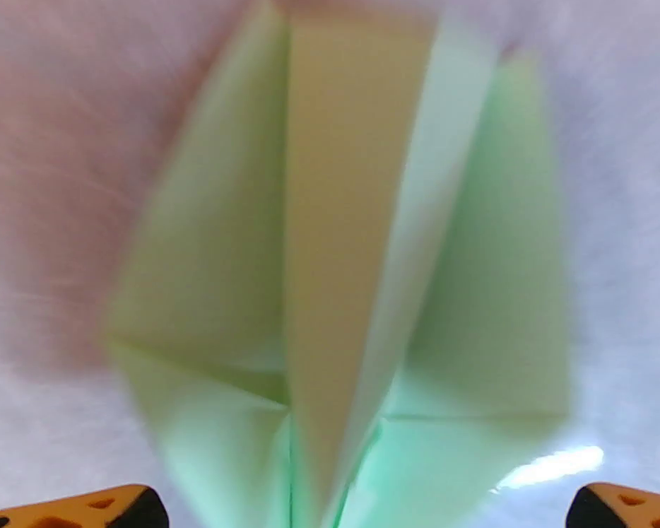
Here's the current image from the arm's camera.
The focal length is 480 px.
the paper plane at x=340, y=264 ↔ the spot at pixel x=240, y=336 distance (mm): 35
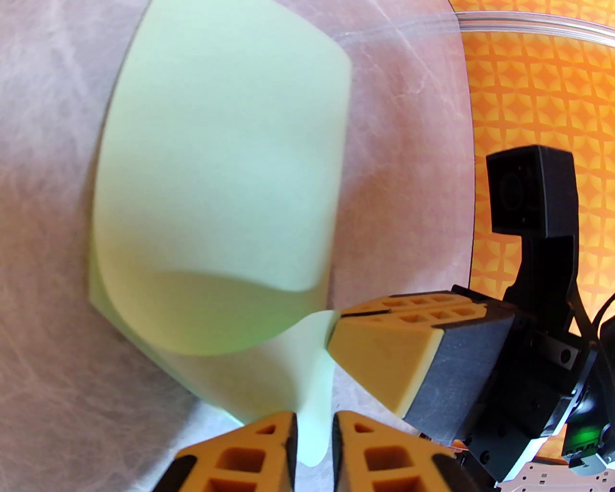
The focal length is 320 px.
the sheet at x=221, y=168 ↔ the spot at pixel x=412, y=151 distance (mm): 170
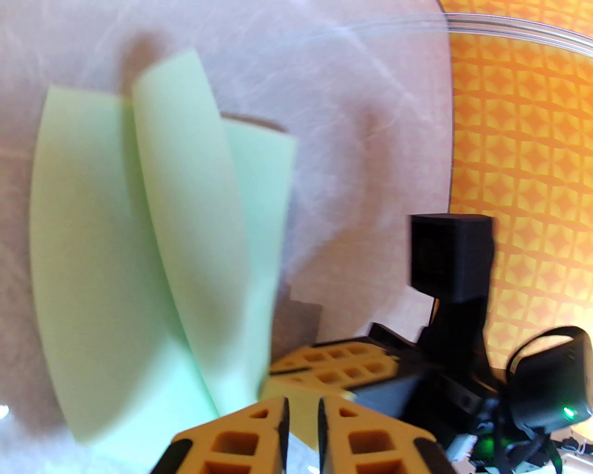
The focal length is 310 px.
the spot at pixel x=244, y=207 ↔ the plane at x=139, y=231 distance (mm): 42
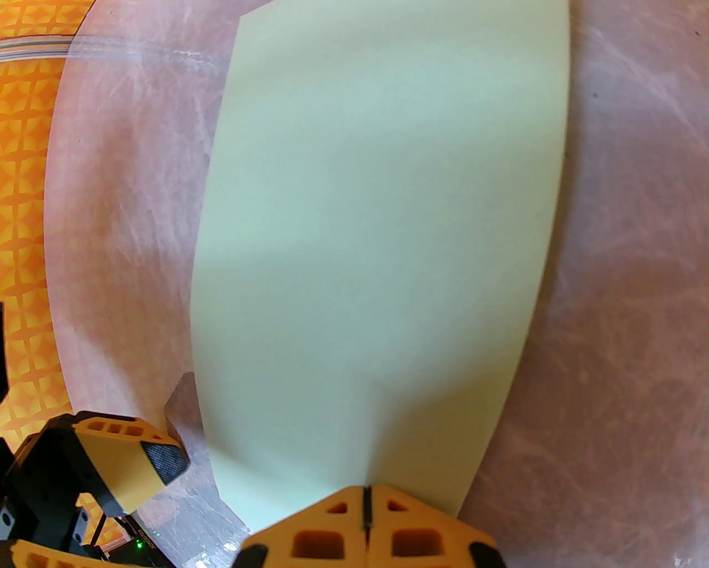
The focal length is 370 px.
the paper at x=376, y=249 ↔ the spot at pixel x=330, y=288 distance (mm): 16
